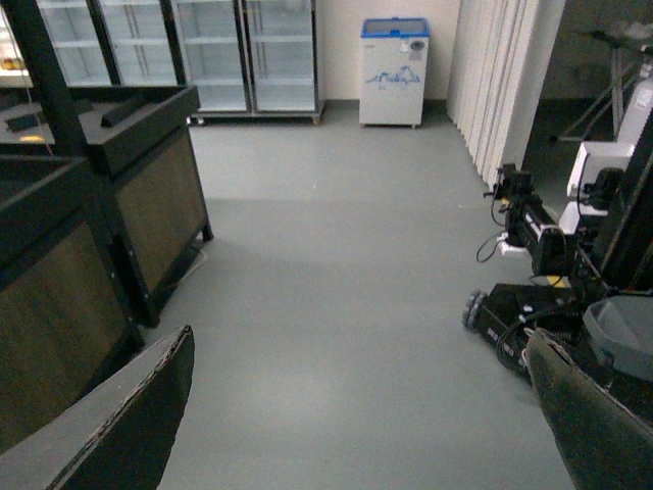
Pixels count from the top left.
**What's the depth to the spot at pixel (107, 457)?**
Around 6.7 centimetres.

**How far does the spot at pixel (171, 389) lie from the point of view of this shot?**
It's roughly 8.7 centimetres from the lens.

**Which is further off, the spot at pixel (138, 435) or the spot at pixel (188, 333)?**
The spot at pixel (188, 333) is deeper.

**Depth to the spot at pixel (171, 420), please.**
Roughly 8.8 centimetres.

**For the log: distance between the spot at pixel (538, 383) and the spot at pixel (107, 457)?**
Roughly 9.1 centimetres in a straight line.

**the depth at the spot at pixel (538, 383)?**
It's 9.5 centimetres away.

